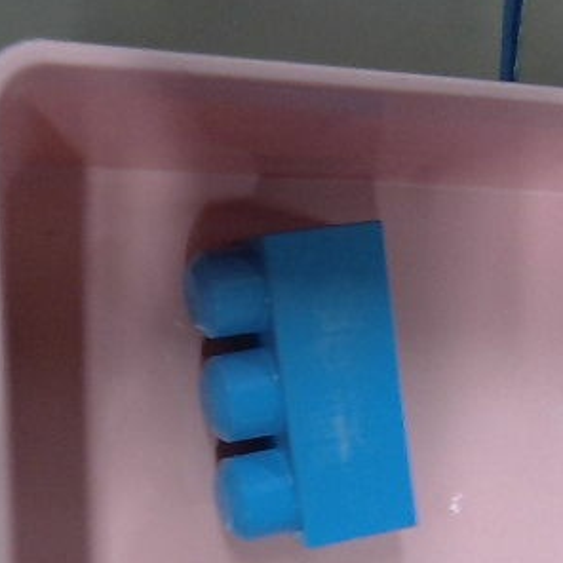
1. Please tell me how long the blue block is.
About 0.092 metres.
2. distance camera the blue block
About 0.259 metres.
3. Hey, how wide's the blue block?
About 0.059 metres.
